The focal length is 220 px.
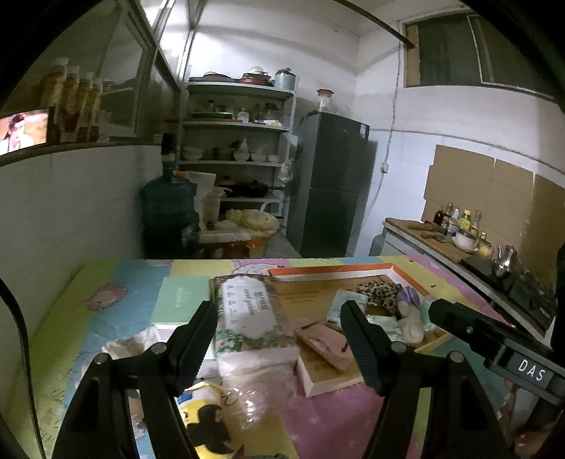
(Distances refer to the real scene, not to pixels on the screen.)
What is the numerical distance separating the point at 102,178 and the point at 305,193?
1.697 metres

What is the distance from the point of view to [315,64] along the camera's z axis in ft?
5.909

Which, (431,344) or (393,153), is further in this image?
(393,153)

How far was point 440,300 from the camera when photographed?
0.392 ft

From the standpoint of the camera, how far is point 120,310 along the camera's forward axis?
25.9cm

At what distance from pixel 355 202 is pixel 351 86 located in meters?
1.507

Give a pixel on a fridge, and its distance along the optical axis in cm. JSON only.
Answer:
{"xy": [335, 184], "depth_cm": 194.1}

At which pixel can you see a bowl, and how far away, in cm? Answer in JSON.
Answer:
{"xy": [463, 236], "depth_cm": 88.7}

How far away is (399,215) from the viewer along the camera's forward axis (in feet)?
5.753

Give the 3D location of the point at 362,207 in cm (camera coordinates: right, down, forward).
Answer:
(88.4, -42.0, 220.5)

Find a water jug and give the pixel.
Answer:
(169, 208)

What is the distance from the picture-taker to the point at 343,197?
2040mm

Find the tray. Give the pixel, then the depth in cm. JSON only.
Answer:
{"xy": [335, 273], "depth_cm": 41.2}

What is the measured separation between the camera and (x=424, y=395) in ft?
0.582

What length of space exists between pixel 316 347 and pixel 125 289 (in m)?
0.327

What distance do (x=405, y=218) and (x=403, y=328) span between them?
1.749 meters

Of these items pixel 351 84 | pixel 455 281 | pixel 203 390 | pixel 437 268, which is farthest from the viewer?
pixel 351 84

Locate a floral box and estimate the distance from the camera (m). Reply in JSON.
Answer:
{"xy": [247, 314], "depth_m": 0.228}

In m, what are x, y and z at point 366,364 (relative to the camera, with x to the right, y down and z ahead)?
(0.035, 0.049, 0.075)

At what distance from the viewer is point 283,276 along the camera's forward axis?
1.252ft

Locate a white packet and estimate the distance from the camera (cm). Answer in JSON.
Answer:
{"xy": [155, 336], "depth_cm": 19.8}

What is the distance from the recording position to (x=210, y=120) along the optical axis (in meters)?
1.576

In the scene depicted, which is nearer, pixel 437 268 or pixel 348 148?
pixel 437 268
